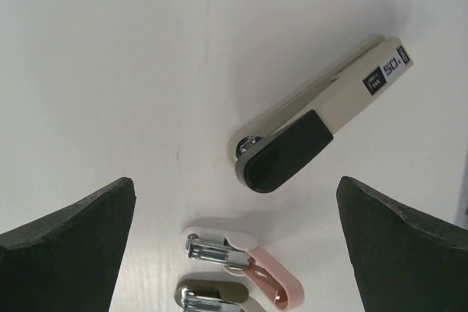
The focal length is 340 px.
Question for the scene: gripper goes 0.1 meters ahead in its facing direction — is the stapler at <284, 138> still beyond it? No
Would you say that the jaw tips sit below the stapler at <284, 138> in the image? Yes.
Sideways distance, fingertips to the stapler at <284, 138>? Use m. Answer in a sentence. It's 0.030 meters to the right.
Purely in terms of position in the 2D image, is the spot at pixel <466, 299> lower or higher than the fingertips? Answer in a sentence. The spot at pixel <466, 299> is lower in the 2D image.
